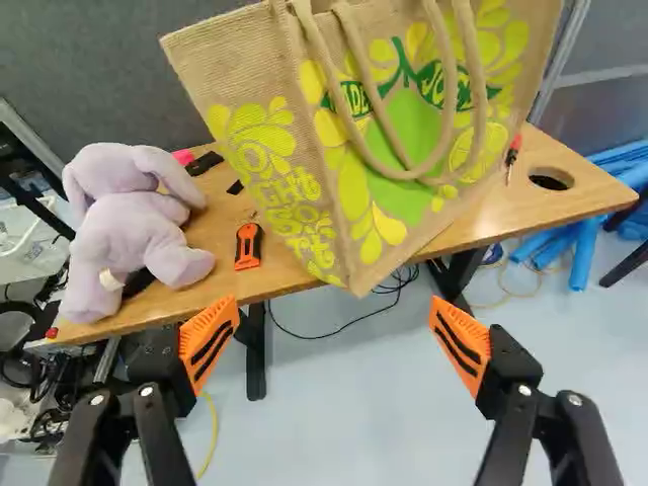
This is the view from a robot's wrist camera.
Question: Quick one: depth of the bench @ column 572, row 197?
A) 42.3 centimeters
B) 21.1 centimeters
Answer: A

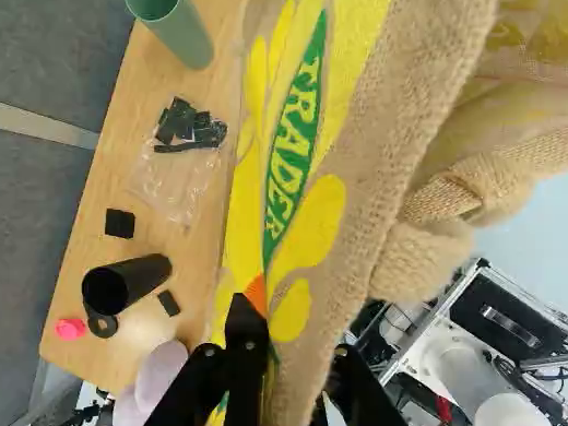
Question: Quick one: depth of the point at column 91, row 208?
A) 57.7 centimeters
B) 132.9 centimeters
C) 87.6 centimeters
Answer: A

